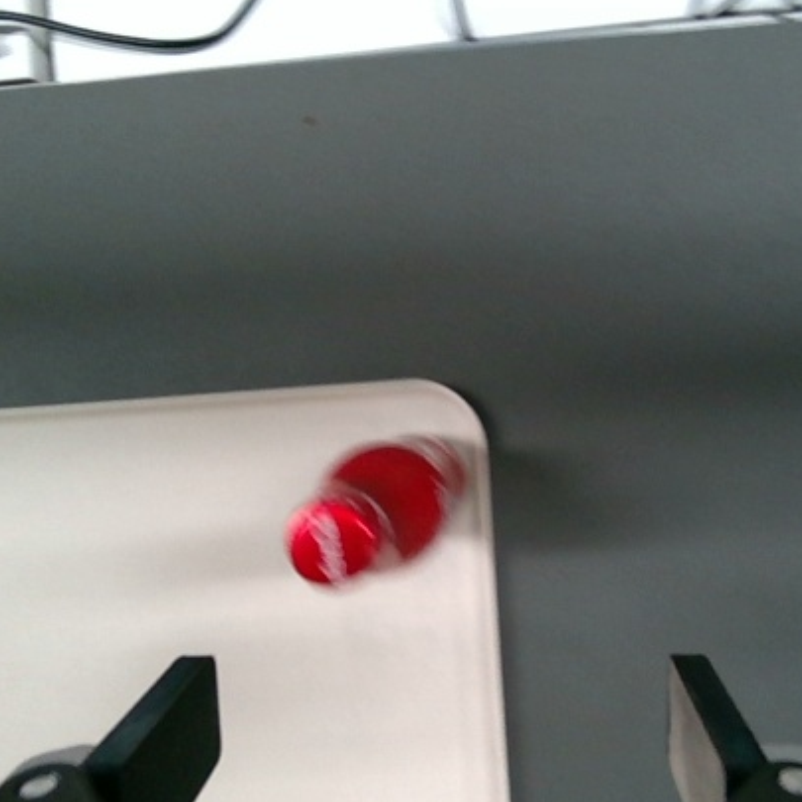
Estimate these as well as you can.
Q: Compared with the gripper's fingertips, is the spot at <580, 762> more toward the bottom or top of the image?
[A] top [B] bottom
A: B
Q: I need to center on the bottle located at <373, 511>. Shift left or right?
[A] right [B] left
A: B
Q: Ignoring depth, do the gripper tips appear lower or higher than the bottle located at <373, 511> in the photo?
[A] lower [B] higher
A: A
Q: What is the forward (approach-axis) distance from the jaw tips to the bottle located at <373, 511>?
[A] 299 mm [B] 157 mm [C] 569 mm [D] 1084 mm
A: B
